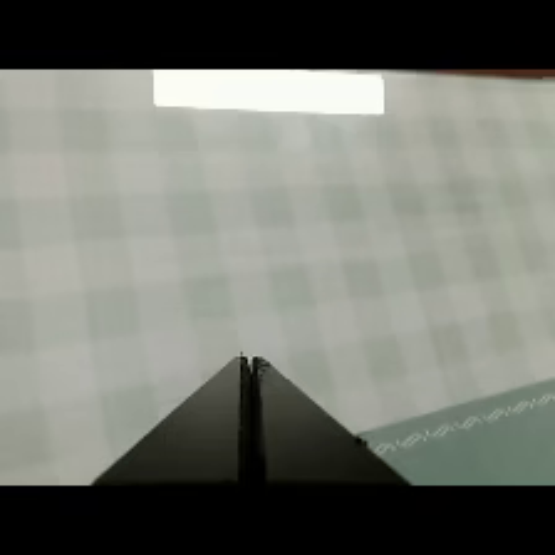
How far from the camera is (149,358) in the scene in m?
0.452

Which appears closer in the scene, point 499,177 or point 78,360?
point 78,360

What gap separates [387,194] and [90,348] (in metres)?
0.325

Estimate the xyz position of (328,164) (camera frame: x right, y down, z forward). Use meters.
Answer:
(0.067, -0.118, 0.573)

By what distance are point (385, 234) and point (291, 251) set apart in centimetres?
10.7

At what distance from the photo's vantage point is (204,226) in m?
0.501

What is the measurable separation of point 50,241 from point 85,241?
0.025m

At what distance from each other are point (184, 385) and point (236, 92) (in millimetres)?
275

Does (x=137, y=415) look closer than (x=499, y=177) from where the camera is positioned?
Yes

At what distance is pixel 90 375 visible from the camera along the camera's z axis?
432mm

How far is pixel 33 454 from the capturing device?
405mm

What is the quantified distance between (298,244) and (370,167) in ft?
0.412

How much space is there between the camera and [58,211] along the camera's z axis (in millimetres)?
454

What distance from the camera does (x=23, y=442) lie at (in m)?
0.404

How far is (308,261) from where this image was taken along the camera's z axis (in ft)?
1.748

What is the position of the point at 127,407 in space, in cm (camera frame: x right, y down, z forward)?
(-9.6, 8.8, 43.7)

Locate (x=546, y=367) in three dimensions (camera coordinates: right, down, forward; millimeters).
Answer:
(295, 83, 610)

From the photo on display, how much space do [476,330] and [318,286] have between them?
0.177 m

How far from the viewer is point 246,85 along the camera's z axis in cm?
55.7

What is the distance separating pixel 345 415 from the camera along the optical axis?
50.6 centimetres
